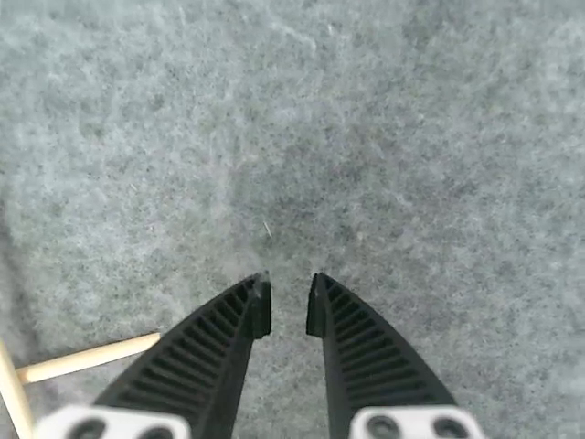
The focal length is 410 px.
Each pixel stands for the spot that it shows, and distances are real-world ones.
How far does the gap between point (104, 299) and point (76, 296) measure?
0.01 meters

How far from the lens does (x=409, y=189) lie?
13.7cm

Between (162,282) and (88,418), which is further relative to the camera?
(162,282)

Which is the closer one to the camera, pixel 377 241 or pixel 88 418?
pixel 88 418

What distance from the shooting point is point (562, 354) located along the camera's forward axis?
5.44 inches

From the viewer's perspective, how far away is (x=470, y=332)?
138 millimetres

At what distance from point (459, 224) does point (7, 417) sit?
0.17 metres

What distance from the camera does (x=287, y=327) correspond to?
14.0 cm

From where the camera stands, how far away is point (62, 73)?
13.9cm

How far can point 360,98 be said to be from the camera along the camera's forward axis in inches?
5.34

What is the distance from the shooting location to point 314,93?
13.6cm

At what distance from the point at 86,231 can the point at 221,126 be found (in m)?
0.06

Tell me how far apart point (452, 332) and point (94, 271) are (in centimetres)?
12.3

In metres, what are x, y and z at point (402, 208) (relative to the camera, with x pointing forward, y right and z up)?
(0.137, 0.033, 0.004)

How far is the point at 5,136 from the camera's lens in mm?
141

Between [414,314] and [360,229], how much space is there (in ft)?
0.11

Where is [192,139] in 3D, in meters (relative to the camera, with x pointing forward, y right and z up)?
(0.139, -0.037, 0.027)

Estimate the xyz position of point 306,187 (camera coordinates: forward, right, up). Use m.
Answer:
(0.137, 0.002, 0.011)

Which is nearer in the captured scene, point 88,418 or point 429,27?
point 88,418

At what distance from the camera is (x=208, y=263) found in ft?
0.46
